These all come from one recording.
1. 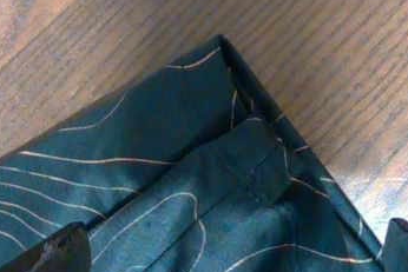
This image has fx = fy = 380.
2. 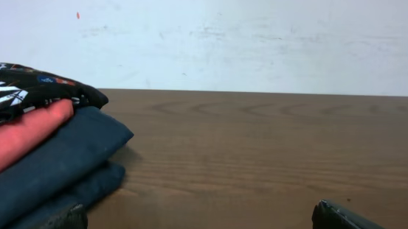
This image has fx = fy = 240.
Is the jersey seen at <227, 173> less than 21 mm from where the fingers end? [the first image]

No.

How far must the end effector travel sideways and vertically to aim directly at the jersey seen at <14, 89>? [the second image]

The offset is 180 mm to the left and 6 mm up.

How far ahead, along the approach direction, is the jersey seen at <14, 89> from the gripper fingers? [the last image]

About 152 mm, forward only.

